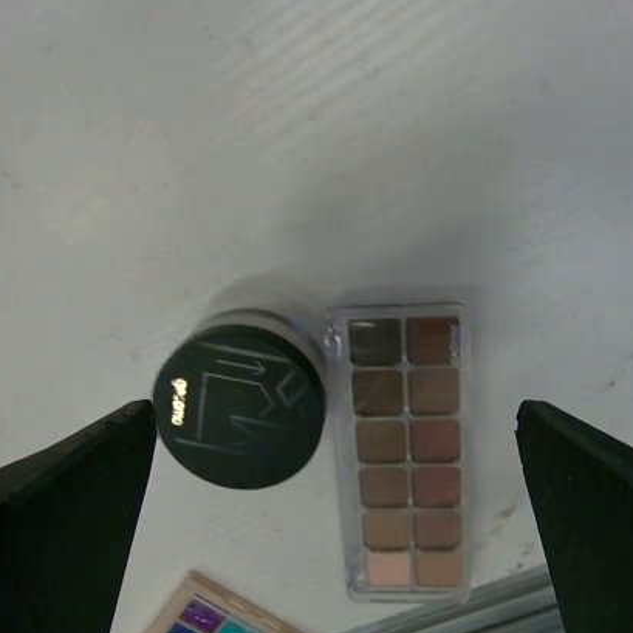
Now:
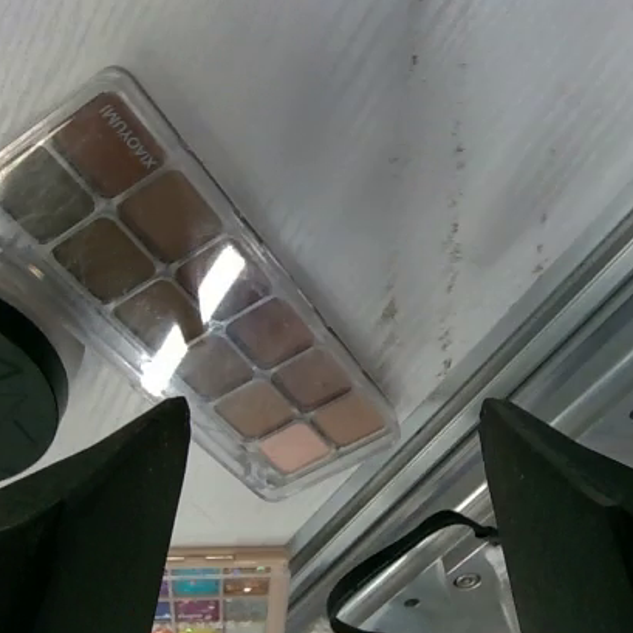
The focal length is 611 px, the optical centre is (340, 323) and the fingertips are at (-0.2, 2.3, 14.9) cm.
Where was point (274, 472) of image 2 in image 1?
[363, 580]
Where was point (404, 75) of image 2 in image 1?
[603, 387]
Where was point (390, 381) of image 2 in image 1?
[476, 558]
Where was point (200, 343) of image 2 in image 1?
[391, 468]
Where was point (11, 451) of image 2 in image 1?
[254, 472]
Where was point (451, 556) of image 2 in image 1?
out of view
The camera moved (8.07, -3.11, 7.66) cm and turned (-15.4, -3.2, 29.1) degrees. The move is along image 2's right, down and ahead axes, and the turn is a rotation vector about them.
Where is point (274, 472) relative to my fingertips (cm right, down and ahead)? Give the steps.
In image 1: (363, 580)
Lens distortion: small
Without the rotation = (363, 580) rotated by (15.4, 3.2, -29.1) degrees = (469, 362)
Disparity in x = 469 - 274 = 195 px
Pixels from centre = 469 - 340 = 129 px
Depth = (focal length * move right - pixels from centre * move ahead) / disparity = (611 * 8.07 - 129 * 7.66) / 195 = (4930.77 - 988.14) / 195 = 3942.63 / 195 = 20.2 cm
Right of the camera = (x - centre x) * depth / focal length = (274 - 340) * 20.2 / 611 = -2.2 cm
Down from the camera = (y - centre y) * depth / focal length = (472 - 323) * 20.2 / 611 = 4.9 cm
From the fingertips = (right, down, depth) - fingertips = (-2.2, 4.9, 20.2) - (-0.2, 2.3, 14.9) = (-2.0, 2.6, 5.3) cm
Would closing now pinch that exact spot? no
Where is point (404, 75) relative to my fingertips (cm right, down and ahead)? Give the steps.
In image 1: (603, 387)
Lens distortion: small
Without the rotation = (603, 387) rotated by (15.4, 3.2, -29.1) degrees = (609, 73)
Disparity in x = 609 - 404 = 205 px
Pixels from centre = 609 - 340 = 269 px
Depth = (focal length * move right - pixels from centre * move ahead) / disparity = (611 * 8.07 - 269 * 7.66) / 205 = (4930.77 - 2060.54) / 205 = 2870.23 / 205 = 14.0 cm
Right of the camera = (x - centre x) * depth / focal length = (404 - 340) * 14.0 / 611 = 1.5 cm
Down from the camera = (y - centre y) * depth / focal length = (75 - 323) * 14.0 / 611 = -5.7 cm
From the fingertips = (right, down, depth) - fingertips = (1.5, -5.7, 14.0) - (-0.2, 2.3, 14.9) = (1.7, -8.0, -0.9) cm
Would closing now pinch that exact spot? no
